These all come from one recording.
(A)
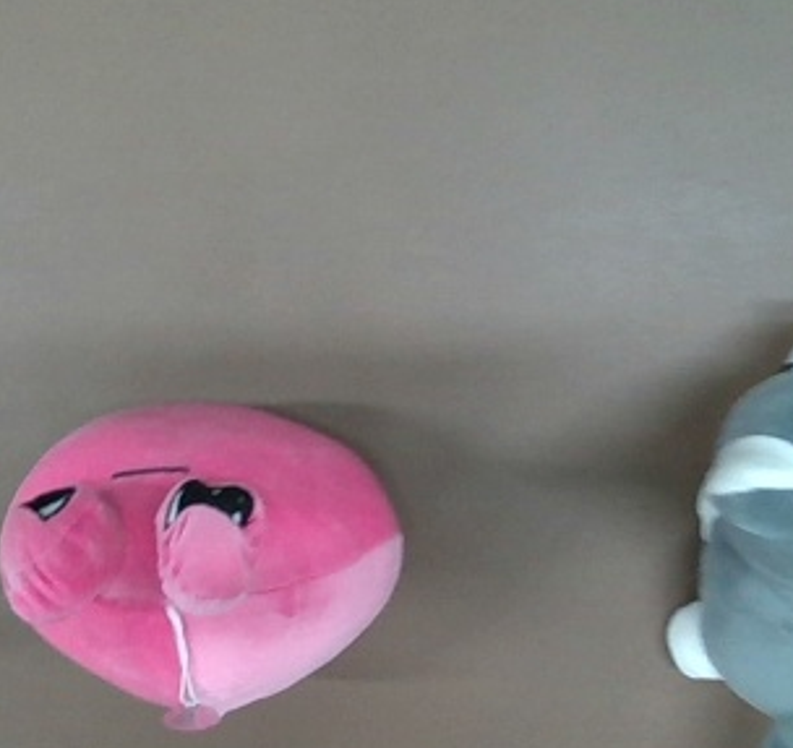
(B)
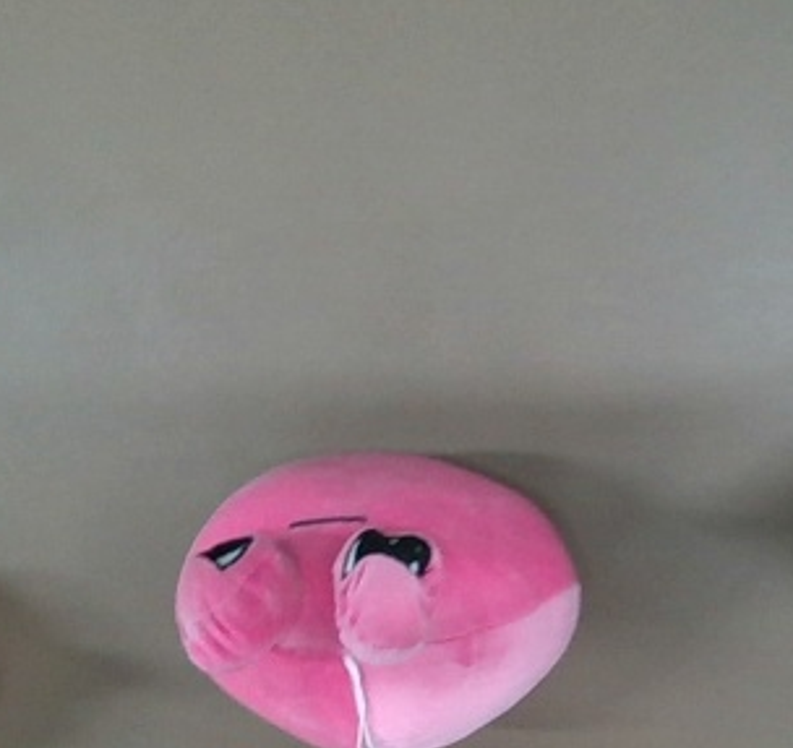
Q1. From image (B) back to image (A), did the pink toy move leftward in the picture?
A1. Yes.

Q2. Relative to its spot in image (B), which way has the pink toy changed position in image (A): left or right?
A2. Left.

